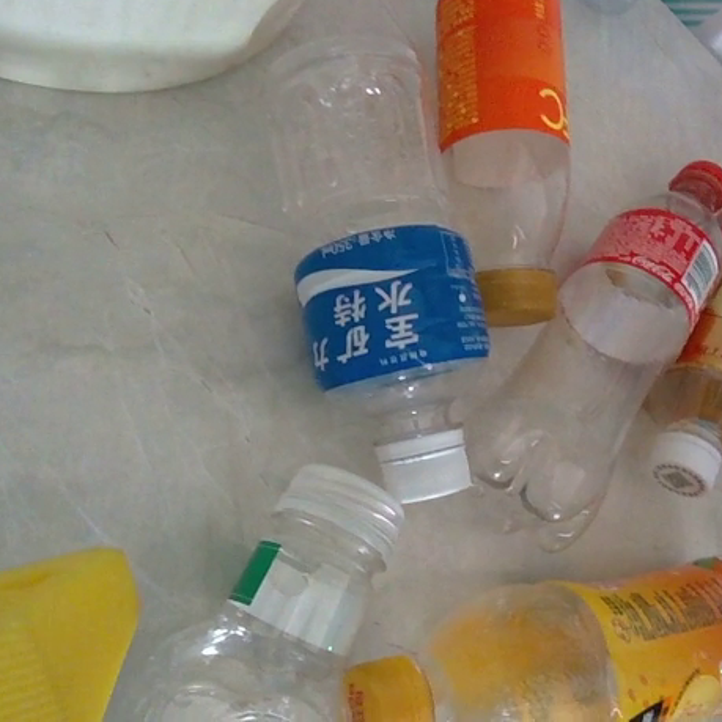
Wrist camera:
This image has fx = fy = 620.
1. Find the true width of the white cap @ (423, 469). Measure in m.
0.028
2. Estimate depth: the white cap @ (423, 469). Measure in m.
0.205
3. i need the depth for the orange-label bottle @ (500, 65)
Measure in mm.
254
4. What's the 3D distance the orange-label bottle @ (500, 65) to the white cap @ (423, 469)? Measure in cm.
16.7
